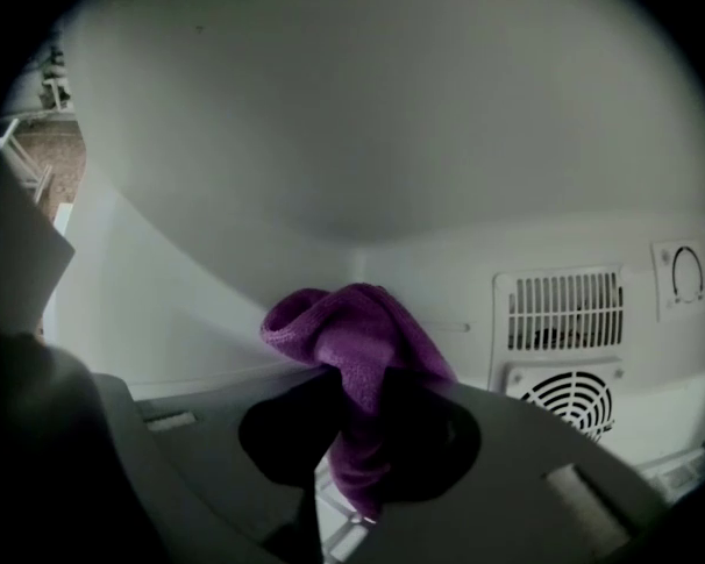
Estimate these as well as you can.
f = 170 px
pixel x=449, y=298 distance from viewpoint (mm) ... 106
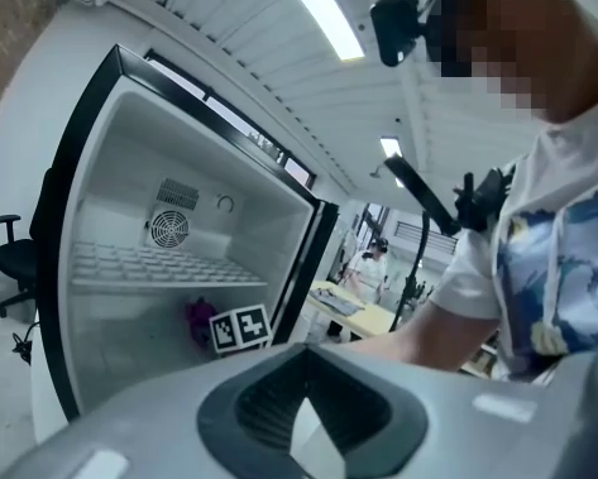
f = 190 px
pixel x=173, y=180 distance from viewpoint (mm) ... 299
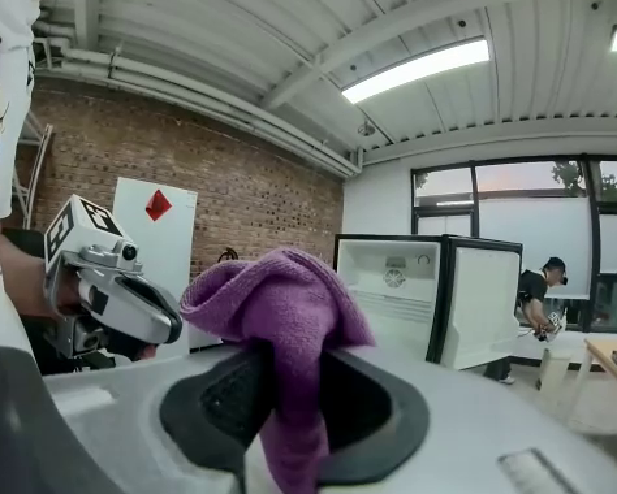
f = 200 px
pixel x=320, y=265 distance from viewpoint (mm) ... 99
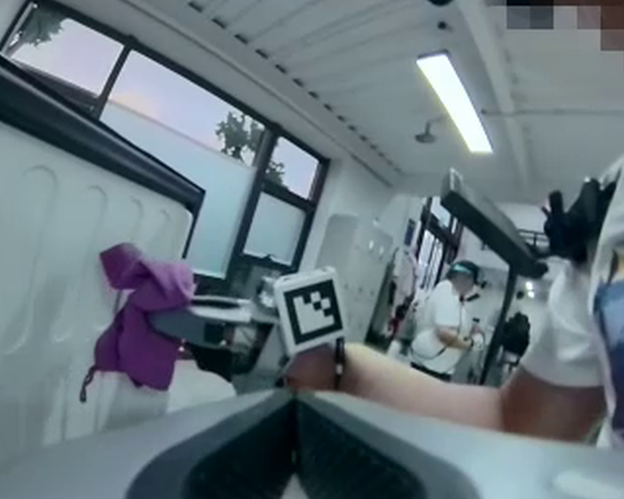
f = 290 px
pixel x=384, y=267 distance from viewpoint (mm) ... 3358
